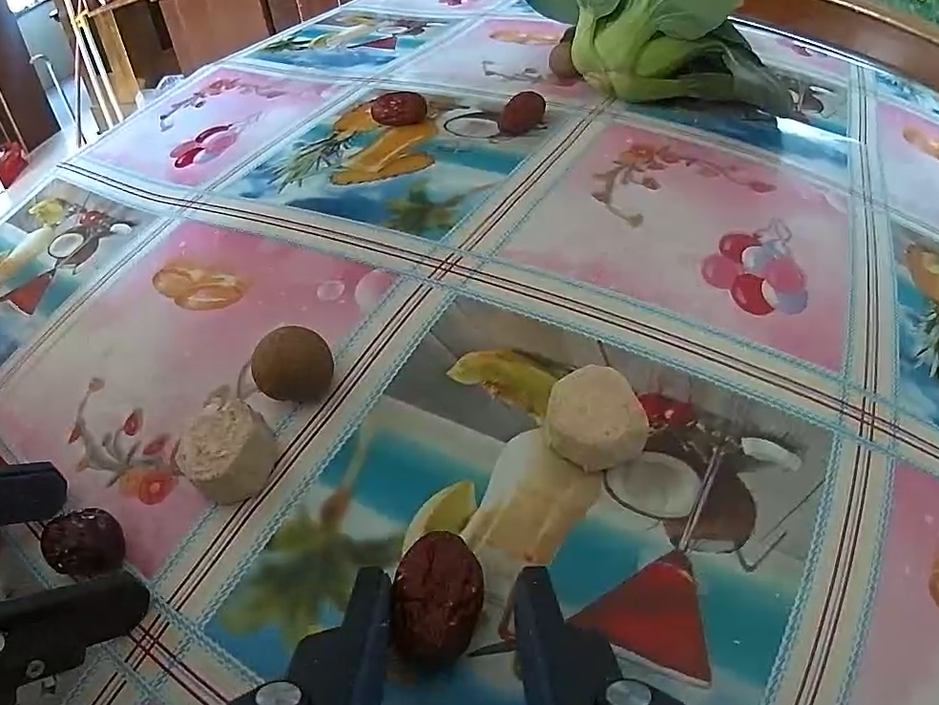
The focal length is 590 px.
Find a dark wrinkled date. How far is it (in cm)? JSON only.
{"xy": [440, 581], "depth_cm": 12.0}
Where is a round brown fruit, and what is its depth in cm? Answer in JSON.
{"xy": [398, 107], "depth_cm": 25.9}
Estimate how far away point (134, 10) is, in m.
1.35
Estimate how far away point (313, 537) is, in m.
0.14
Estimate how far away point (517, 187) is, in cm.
22.4
